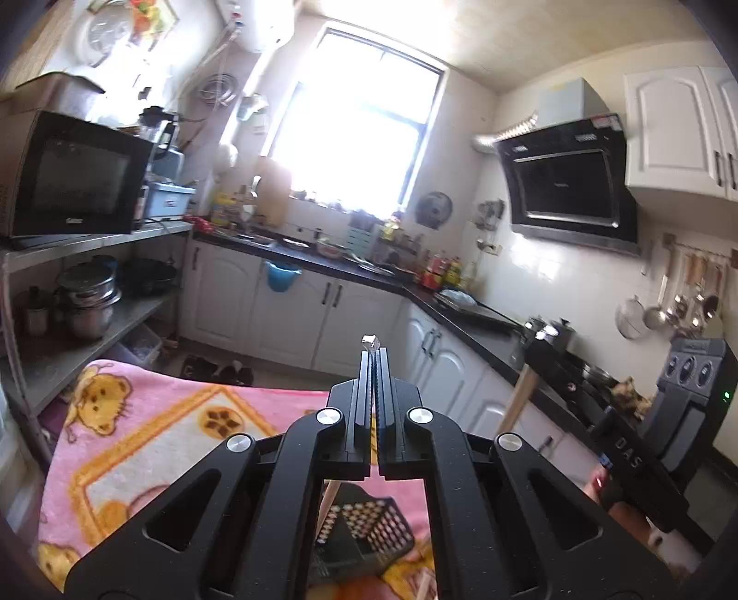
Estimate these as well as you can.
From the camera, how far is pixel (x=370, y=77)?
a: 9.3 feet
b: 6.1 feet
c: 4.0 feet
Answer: b
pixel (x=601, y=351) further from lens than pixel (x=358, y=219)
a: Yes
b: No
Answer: b
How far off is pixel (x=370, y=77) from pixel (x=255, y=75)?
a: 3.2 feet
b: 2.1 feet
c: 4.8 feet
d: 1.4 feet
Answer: a
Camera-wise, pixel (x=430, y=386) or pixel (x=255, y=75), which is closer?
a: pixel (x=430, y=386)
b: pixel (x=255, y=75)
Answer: a
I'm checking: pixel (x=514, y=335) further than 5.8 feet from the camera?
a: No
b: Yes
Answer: a
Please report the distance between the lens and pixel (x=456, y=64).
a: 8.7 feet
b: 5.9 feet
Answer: b
